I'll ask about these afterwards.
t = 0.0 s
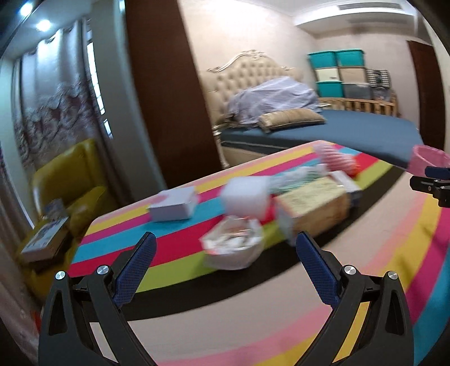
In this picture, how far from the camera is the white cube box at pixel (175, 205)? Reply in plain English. The camera sees the white cube box at pixel (175, 205) at a depth of 31 centimeters.
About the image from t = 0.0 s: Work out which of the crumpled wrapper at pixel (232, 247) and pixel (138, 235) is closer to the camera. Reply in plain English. In the comparison between the crumpled wrapper at pixel (232, 247) and pixel (138, 235), the closer to the camera is the crumpled wrapper at pixel (232, 247).
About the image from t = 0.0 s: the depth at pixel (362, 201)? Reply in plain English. Pixel (362, 201) lies at roughly 23 centimeters from the camera.
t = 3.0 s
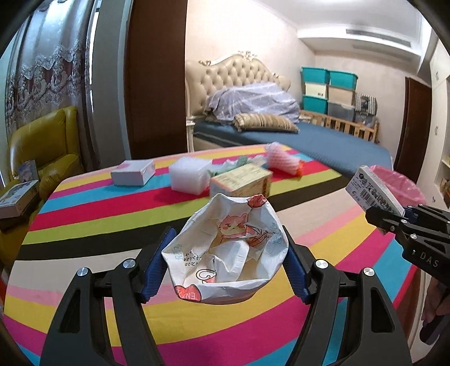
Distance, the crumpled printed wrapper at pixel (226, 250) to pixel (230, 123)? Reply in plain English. Pixel (230, 123) lies at a distance from the crumpled printed wrapper at pixel (226, 250) of about 166 centimeters.
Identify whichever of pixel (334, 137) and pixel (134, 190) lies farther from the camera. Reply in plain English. Depth comparison of pixel (334, 137) and pixel (134, 190): the farther is pixel (334, 137).
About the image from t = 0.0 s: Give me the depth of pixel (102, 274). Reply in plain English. Pixel (102, 274) appears at a camera distance of 6 centimeters.
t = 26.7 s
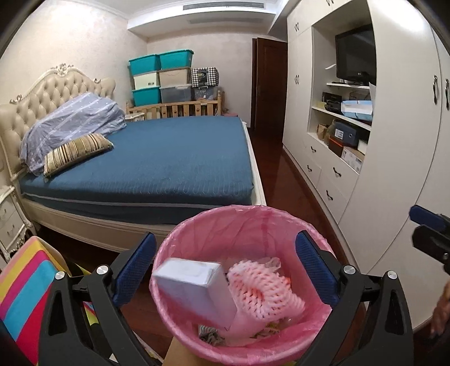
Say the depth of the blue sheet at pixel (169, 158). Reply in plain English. The distance between the lens and the blue sheet at pixel (169, 158) is 83 centimeters.
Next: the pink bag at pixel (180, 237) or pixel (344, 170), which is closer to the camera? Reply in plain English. Between the pink bag at pixel (180, 237) and pixel (344, 170), the lens is nearest to the pink bag at pixel (180, 237).
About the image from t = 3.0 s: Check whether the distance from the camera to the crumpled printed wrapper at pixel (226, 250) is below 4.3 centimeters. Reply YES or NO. NO
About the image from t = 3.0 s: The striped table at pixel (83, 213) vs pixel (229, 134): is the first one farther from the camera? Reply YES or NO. NO
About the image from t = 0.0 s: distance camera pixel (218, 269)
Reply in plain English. Measured from the camera, pixel (218, 269) is 20 centimeters away.
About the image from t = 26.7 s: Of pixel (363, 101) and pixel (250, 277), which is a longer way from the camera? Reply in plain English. Looking at pixel (363, 101) and pixel (250, 277), the one further back is pixel (363, 101).
